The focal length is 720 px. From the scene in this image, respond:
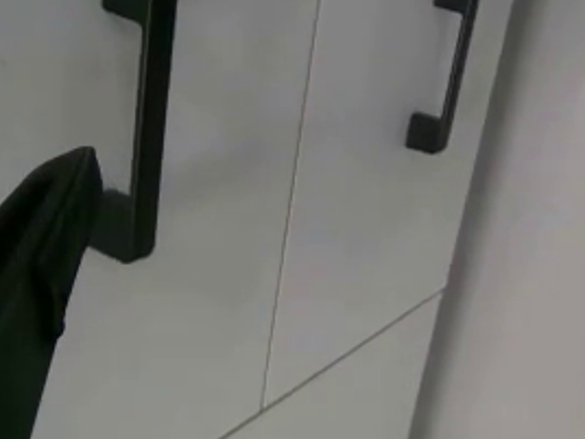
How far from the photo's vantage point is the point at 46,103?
206mm

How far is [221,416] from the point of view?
0.321 meters

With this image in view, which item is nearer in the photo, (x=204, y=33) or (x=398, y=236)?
(x=204, y=33)

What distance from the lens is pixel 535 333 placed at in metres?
0.598

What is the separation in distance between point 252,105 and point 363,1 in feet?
0.230

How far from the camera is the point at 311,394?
0.372 metres

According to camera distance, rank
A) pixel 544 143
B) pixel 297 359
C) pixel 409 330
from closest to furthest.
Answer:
pixel 297 359 → pixel 409 330 → pixel 544 143

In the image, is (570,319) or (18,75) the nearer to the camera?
(18,75)

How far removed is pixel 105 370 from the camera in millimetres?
259

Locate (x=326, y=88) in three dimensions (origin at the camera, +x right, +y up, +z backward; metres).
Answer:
(0.014, 0.054, -0.294)

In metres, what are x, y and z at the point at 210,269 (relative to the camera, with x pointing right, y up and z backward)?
(-0.032, -0.020, -0.282)

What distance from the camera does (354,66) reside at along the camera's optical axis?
0.997 feet

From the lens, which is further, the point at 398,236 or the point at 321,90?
the point at 398,236

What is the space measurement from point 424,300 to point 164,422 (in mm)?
193

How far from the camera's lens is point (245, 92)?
0.857 ft

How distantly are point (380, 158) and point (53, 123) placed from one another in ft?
0.572

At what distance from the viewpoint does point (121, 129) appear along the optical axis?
0.227 meters

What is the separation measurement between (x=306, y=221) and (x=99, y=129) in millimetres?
120

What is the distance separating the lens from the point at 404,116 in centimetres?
34.5

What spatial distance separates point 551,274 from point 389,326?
230 mm

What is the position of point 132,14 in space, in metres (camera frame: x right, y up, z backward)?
(-0.046, 0.059, -0.208)

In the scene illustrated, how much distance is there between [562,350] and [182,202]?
440 millimetres

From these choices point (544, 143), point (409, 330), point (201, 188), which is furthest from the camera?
point (544, 143)
